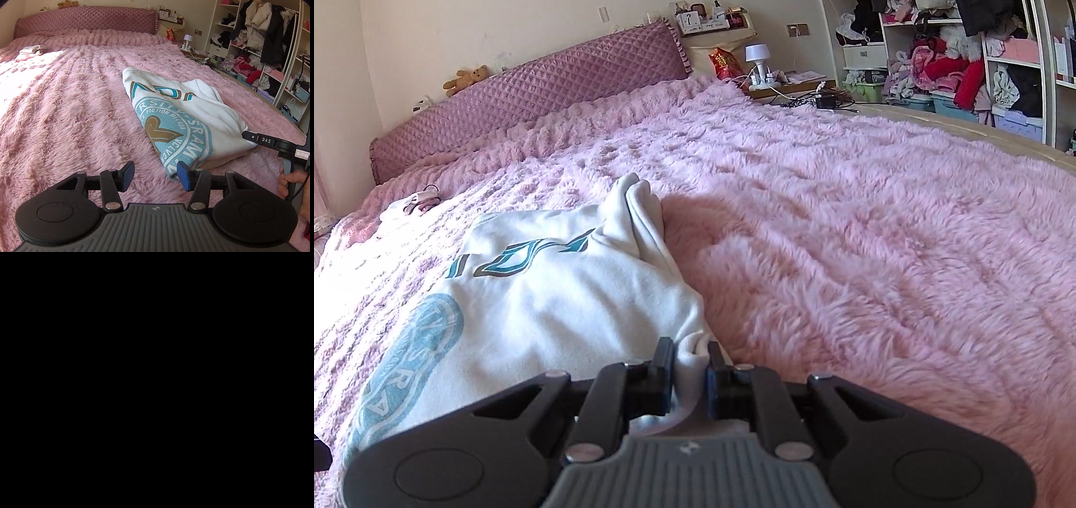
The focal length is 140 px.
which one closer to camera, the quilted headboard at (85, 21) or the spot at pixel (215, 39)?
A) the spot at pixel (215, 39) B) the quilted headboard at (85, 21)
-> B
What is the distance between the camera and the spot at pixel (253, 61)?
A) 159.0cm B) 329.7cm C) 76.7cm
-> A
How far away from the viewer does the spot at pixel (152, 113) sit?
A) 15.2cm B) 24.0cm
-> B
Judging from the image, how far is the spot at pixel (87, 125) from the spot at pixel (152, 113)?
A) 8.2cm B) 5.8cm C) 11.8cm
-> C
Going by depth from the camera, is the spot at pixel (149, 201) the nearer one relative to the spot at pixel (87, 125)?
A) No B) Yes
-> B
